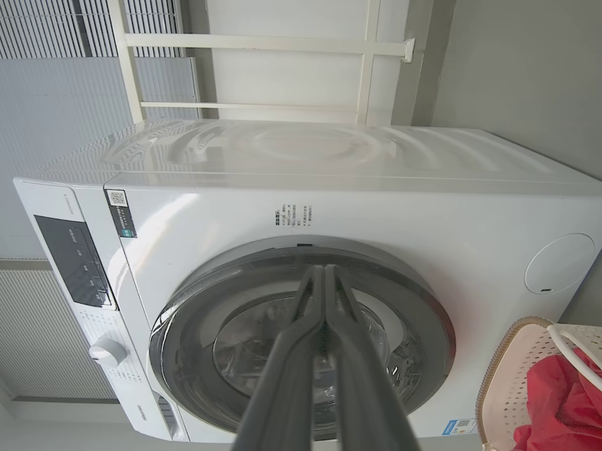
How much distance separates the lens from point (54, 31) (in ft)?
3.156

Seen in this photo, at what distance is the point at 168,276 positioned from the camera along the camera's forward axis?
16.40 inches

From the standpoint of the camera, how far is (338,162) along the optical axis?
1.403ft

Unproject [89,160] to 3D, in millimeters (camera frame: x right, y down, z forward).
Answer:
(-293, -91, 435)

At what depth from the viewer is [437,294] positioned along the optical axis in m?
0.425

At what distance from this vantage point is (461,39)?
0.794 metres

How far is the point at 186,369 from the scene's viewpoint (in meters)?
0.463

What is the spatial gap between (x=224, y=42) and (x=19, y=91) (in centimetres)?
74.6

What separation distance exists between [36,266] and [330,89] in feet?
4.755

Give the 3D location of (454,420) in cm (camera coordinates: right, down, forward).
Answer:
(31.0, 39.3, 58.8)

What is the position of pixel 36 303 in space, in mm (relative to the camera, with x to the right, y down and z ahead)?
(-1240, 366, 1451)

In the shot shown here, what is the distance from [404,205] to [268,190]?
0.161 metres

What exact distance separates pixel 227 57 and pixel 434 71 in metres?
0.656

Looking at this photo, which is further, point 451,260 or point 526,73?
point 526,73

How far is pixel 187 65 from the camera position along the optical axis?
39.77 inches

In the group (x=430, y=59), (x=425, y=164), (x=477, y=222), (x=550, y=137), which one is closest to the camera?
(x=477, y=222)

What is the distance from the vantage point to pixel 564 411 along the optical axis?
30.5 centimetres

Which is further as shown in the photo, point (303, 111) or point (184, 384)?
point (303, 111)

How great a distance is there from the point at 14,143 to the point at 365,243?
139.3cm

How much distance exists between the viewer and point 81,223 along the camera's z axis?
38.7cm

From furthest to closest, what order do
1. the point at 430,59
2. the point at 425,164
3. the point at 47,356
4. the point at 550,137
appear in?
the point at 47,356, the point at 430,59, the point at 550,137, the point at 425,164

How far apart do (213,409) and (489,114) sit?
831mm
